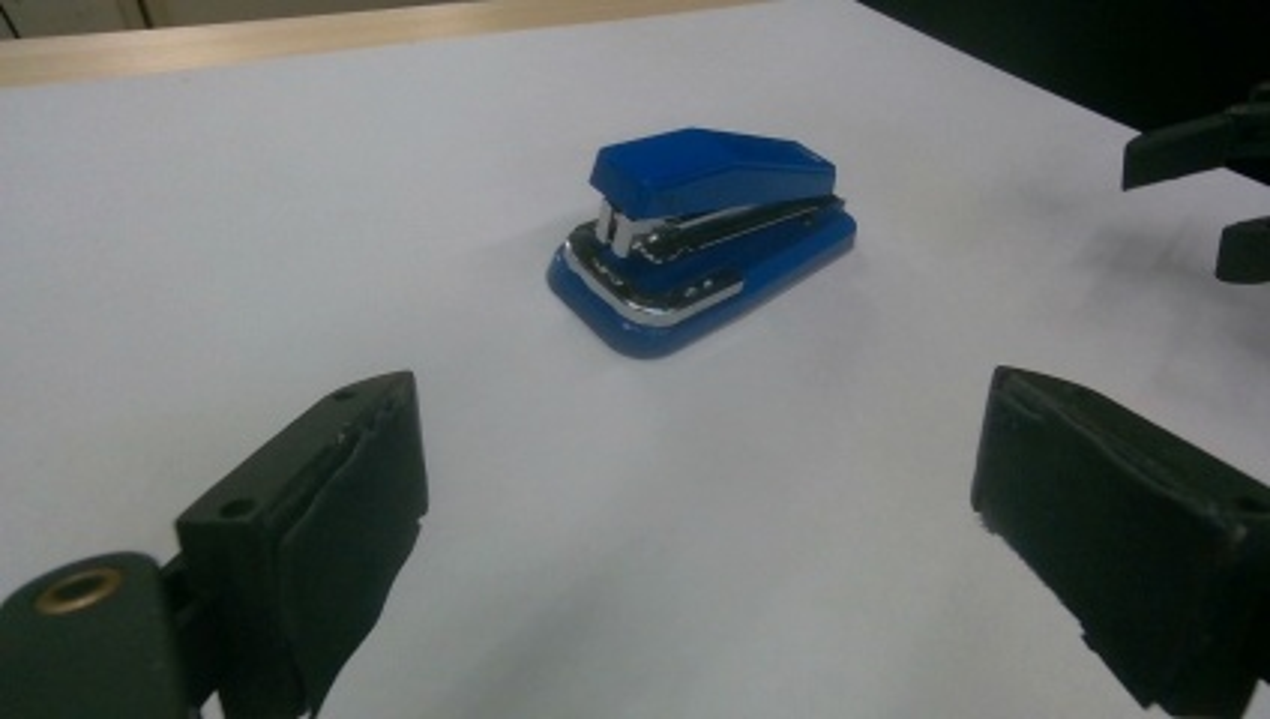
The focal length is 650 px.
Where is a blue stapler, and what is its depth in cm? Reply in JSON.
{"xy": [738, 181], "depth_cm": 20.8}
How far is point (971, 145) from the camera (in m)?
0.39
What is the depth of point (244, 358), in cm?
18.7
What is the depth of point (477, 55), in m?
0.35
